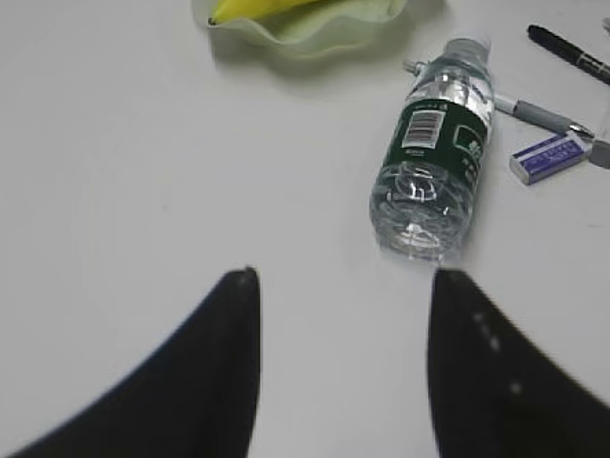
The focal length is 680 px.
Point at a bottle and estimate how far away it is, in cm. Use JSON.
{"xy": [430, 174], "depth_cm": 38.0}
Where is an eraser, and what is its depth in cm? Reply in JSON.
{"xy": [552, 155], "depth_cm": 44.2}
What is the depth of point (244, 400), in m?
0.104
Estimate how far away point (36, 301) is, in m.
0.407
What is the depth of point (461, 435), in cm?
9.5
